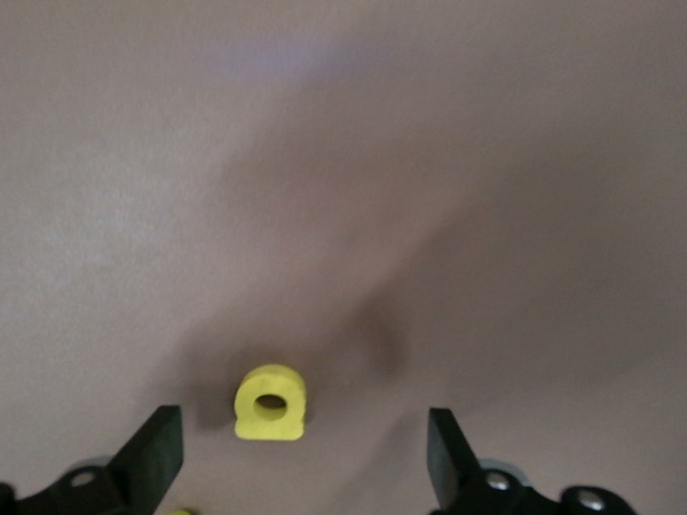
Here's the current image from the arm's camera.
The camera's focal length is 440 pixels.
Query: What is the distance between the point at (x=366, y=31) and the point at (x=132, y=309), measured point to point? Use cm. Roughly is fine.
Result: 12
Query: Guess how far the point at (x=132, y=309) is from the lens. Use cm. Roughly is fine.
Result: 15
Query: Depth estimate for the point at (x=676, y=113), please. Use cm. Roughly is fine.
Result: 15
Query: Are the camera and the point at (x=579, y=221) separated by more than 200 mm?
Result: No.
